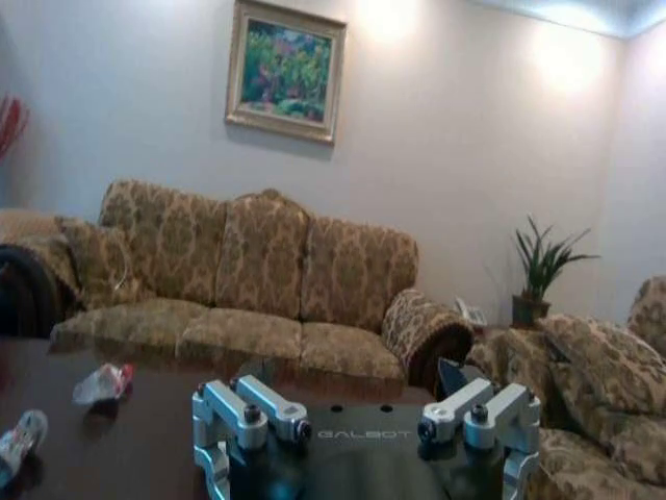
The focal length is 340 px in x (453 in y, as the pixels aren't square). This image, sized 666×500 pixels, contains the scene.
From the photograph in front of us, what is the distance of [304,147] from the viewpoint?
7.914 ft

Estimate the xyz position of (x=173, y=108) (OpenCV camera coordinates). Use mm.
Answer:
(-1113, -745, 2301)

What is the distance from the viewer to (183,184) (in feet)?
7.631

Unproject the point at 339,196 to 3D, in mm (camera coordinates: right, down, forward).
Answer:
(27, -314, 2446)

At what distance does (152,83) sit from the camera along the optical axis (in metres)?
2.281

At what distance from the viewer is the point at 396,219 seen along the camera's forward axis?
8.165ft

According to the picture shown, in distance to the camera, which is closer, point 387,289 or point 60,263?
point 60,263

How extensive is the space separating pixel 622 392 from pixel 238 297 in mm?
1813

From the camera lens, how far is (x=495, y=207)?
2.558 m

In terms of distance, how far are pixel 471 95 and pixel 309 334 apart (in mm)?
1807

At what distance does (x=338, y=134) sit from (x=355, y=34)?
1.781 ft

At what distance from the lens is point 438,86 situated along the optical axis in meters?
2.475

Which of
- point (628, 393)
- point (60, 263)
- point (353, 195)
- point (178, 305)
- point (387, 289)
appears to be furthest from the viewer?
point (353, 195)

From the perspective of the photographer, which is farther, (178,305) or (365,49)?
(365,49)

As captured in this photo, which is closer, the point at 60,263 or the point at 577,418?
the point at 577,418

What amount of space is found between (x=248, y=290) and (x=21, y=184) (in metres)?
1.632

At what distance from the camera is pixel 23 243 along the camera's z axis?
4.828 ft

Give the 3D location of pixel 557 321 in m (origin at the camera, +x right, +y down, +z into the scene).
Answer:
(0.899, 0.205, 1.361)

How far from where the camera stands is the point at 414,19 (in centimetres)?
243.6

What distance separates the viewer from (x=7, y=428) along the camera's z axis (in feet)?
2.255

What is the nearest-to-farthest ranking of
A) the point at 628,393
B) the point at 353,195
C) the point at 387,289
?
the point at 628,393, the point at 387,289, the point at 353,195

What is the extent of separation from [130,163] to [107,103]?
0.326 metres

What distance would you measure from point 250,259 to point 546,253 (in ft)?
6.618
